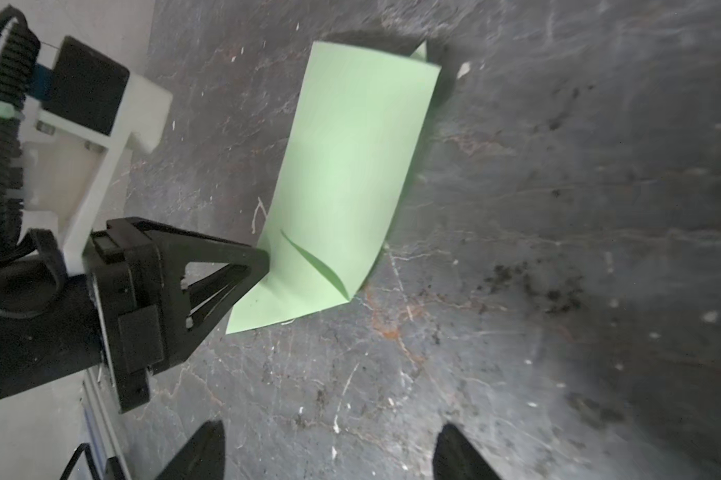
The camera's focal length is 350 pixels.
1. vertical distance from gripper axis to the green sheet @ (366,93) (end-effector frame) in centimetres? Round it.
Up by 7 centimetres
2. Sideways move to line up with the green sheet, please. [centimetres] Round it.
Right by 2 centimetres
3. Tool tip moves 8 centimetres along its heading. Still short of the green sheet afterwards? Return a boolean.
True
